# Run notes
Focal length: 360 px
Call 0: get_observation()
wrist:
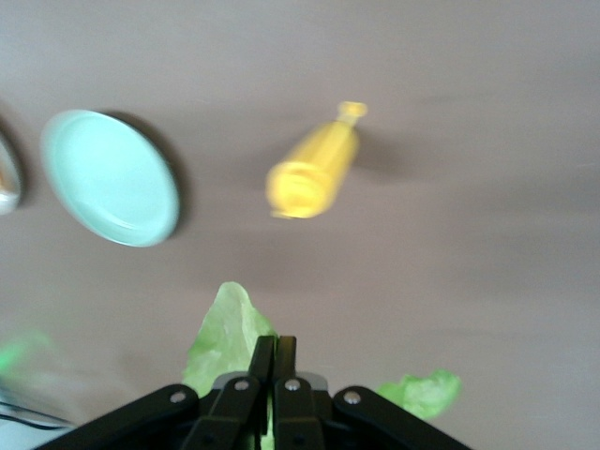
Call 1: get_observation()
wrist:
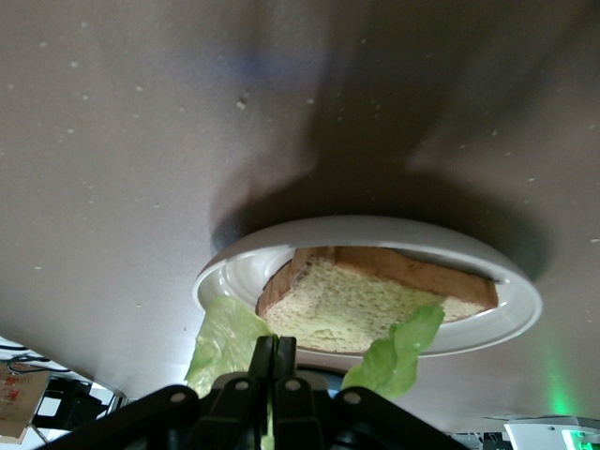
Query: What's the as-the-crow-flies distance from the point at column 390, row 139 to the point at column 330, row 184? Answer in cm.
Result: 3.5
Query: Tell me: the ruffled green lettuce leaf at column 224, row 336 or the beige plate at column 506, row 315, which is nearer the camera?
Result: ruffled green lettuce leaf
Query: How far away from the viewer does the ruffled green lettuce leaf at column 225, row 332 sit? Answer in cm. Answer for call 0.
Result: 15.3
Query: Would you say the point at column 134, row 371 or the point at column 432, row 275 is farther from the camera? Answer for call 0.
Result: point at column 134, row 371
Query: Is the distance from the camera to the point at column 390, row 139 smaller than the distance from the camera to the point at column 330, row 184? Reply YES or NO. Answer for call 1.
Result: YES
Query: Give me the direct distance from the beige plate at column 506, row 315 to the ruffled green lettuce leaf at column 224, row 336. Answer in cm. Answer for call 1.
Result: 16.4
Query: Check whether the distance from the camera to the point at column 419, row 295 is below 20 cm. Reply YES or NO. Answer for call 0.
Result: NO
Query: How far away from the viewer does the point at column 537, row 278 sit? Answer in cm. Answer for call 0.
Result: 42.1
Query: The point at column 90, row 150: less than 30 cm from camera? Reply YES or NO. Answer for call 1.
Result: YES
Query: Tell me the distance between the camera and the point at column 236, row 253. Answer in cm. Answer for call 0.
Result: 53.2
